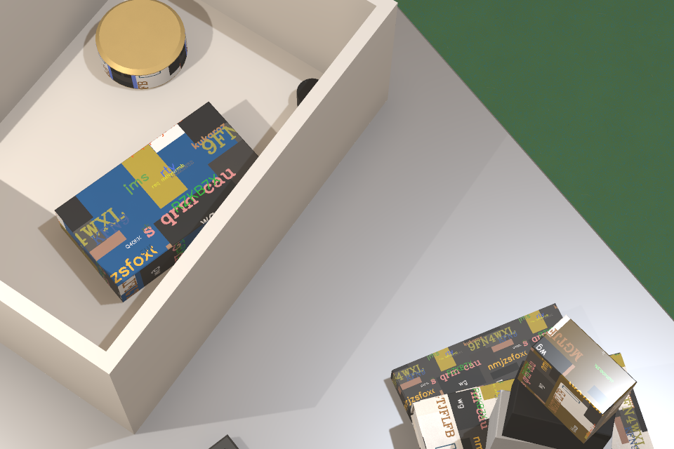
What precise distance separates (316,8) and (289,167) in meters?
0.168

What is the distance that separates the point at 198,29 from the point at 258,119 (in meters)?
0.116

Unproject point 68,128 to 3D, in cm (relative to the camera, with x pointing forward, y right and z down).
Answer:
(134.2, -25.4, -9.0)

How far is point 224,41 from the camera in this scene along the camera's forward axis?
1384 millimetres

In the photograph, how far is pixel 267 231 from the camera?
4.085 ft

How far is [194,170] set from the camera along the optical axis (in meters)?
1.282

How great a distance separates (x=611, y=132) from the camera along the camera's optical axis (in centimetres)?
226.5

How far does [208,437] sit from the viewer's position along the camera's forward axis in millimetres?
1227

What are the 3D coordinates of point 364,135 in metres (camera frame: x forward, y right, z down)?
(1.349, 0.026, -0.085)

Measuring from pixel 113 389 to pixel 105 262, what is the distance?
165 millimetres

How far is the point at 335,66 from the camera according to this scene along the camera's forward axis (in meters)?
1.183

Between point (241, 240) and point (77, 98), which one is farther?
point (77, 98)

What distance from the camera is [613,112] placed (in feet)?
7.480

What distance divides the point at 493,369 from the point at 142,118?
0.409m

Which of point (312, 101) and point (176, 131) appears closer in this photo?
point (312, 101)

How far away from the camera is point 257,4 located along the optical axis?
4.387ft

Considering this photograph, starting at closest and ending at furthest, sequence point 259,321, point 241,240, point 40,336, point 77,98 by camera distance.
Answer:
1. point 40,336
2. point 241,240
3. point 259,321
4. point 77,98

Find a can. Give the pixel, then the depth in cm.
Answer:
(141, 43), 134.1 cm
